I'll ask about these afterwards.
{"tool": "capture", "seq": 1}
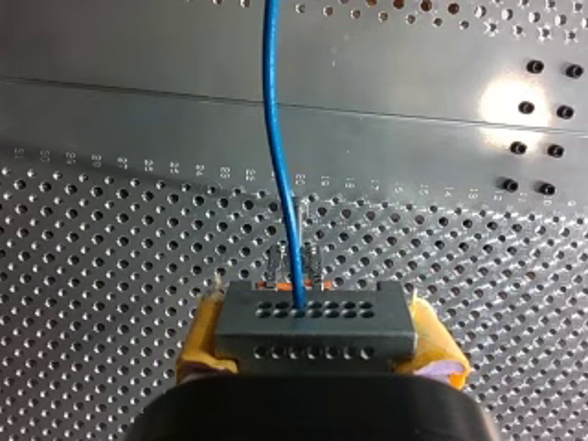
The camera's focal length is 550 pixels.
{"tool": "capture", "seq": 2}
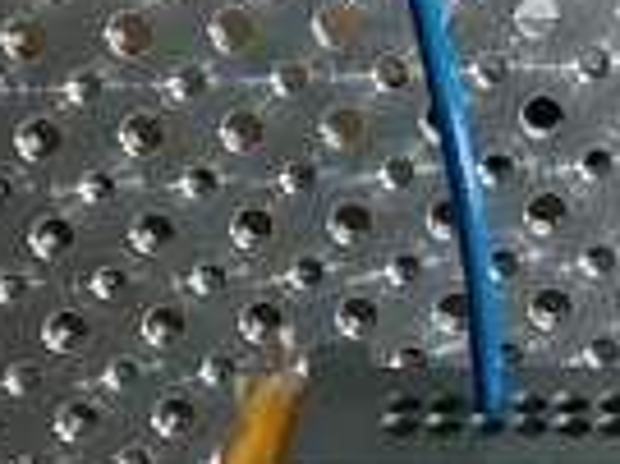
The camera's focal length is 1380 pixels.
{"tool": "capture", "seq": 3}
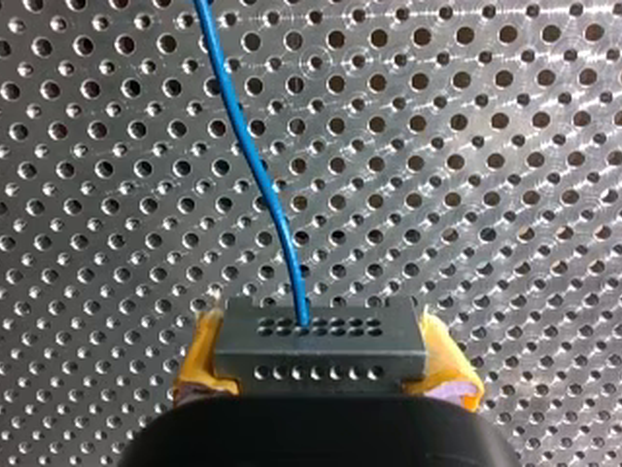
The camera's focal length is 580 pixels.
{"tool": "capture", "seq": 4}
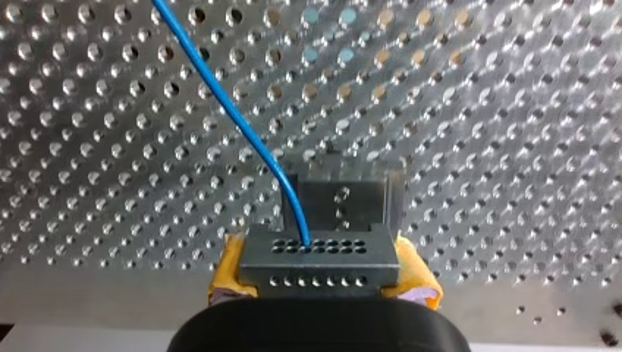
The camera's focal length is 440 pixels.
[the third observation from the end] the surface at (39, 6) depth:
0.28 m
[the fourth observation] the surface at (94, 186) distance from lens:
0.30 m
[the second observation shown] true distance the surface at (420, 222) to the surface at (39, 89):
0.08 m
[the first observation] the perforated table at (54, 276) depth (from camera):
0.47 m
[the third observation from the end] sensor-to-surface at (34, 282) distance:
0.29 m
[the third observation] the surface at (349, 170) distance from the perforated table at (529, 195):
0.10 m
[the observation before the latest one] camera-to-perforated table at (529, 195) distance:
0.31 m
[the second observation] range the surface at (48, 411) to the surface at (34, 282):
0.03 m
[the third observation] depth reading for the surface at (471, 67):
0.28 m
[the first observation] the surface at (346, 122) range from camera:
0.43 m
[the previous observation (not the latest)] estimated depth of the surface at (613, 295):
0.33 m
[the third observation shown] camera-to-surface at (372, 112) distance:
0.29 m
